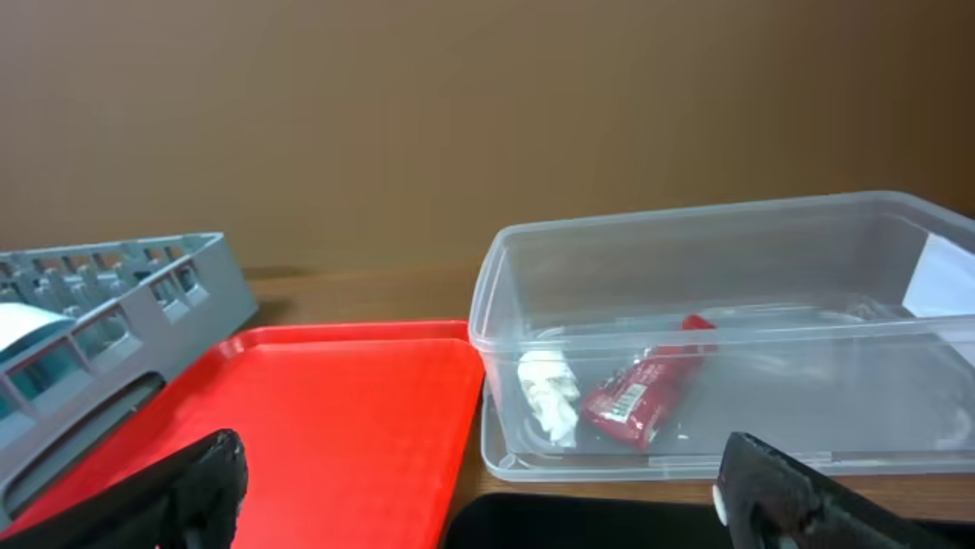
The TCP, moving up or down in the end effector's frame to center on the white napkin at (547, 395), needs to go 122 mm down.
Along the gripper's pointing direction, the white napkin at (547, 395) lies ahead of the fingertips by 171 mm.
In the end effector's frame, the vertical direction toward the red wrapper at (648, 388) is down.
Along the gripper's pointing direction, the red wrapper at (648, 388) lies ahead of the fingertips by 156 mm.
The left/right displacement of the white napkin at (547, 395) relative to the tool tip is 38 mm to the right.
